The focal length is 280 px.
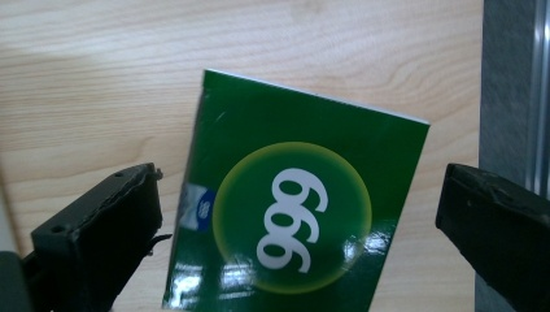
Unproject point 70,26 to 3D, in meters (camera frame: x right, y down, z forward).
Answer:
(-0.112, -0.071, 0.153)

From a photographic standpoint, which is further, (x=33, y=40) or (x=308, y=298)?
(x=33, y=40)

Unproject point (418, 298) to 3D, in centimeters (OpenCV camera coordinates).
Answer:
(9.6, 9.5, 18.7)

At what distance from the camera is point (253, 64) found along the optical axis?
15.9cm

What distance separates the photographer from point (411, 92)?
0.16 meters

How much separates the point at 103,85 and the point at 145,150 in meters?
0.04

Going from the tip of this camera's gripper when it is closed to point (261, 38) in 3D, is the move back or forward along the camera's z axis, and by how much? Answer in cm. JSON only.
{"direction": "forward", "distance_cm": 4.4}

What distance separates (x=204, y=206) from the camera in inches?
3.71

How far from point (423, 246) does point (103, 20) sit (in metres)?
0.23

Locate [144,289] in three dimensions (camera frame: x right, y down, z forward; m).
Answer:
(-0.084, 0.086, 0.181)

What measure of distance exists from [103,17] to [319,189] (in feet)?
0.49

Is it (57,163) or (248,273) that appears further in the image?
(57,163)

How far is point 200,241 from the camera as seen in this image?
96mm

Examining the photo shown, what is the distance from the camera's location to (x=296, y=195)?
0.09 meters

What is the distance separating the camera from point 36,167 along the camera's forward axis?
0.17 meters

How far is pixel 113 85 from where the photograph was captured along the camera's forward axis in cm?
15.9

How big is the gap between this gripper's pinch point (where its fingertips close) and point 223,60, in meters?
0.08

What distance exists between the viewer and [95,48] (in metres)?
0.15

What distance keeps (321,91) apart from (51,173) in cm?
16.7

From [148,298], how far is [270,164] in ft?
0.50

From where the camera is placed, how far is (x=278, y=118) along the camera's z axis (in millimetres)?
89

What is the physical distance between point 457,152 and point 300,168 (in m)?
0.13

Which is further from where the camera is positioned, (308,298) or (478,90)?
(478,90)

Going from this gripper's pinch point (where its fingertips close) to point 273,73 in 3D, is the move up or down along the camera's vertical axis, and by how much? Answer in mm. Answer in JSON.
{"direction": "up", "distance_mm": 53}

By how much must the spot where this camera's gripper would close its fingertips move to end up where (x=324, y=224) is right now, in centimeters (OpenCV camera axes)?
(0.8, 1.7, -1.6)
